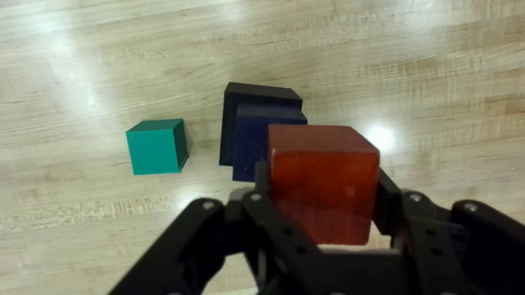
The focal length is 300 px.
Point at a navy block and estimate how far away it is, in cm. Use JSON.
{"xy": [251, 141], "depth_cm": 21.0}
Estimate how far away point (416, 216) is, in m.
0.10
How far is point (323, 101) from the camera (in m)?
0.32
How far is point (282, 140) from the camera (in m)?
0.15
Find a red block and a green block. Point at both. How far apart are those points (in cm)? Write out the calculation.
Red block: at (322, 164), depth ≈ 13.9 cm
Green block: at (153, 151), depth ≈ 28.5 cm
Gap in the image plane ≈ 13.1 cm
Depth gap = 28.5 - 13.9 = 14.6 cm
Total distance = √(gap in the image plane² + depth gap²) = √(13.1² + 14.6²) = 19.6 cm
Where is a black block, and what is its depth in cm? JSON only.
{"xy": [263, 90], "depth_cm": 27.5}
